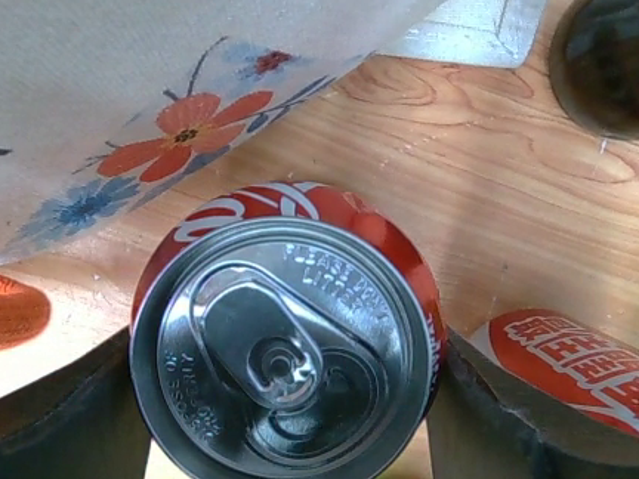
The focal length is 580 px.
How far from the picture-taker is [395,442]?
0.110m

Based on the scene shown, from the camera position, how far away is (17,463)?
74 millimetres

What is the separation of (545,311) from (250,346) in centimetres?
14.5

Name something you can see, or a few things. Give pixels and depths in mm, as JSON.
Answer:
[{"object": "upright red can", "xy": [286, 337], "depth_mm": 106}, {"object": "red label", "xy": [619, 382], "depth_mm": 141}]

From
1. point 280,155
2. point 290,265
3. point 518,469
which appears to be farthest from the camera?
point 280,155

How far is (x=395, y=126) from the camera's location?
21.5 cm

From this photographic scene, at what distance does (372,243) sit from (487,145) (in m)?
0.127

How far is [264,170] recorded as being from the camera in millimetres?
213

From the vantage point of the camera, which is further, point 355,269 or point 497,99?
point 497,99

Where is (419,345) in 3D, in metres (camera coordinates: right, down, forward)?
(0.019, 0.020, 0.109)

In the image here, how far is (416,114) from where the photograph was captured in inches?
8.45

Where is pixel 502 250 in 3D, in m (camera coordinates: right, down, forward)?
(0.070, 0.004, 0.221)

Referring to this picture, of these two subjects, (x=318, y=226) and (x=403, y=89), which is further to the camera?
(x=403, y=89)

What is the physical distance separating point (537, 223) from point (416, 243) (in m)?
0.048

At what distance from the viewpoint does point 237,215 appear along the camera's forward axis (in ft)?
0.361

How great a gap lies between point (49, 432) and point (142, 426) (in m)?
0.046

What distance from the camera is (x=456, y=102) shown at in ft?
0.707

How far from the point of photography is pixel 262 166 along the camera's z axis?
0.697 ft
